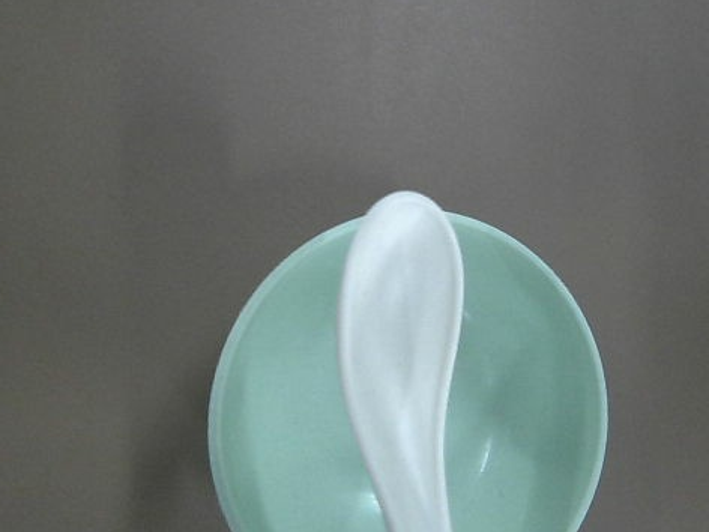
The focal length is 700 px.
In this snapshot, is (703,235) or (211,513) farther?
(703,235)

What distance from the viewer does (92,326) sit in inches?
9.90

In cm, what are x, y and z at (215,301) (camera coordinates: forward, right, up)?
(26.3, -5.2, -1.3)

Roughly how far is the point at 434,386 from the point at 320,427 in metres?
0.08

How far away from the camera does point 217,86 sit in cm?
27.2

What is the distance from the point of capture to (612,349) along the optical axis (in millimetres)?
301

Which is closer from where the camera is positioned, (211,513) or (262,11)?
(211,513)

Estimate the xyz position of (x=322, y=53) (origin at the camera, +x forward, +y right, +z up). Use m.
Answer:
(0.284, -0.013, 0.086)

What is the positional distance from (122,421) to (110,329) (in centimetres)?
3.3

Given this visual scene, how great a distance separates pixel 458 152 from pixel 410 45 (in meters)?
0.05

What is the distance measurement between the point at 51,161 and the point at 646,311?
0.25 metres

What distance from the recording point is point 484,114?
0.30 meters

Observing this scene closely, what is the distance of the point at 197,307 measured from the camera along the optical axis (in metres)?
0.26

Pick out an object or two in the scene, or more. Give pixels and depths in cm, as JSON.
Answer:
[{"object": "white spoon", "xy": [400, 344], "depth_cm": 18.8}, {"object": "mint-green bowl", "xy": [543, 421], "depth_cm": 25.1}]

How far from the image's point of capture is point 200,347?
0.26 m

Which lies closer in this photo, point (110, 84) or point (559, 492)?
point (559, 492)

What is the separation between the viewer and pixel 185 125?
26.8 cm

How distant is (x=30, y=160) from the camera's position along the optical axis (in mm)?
253
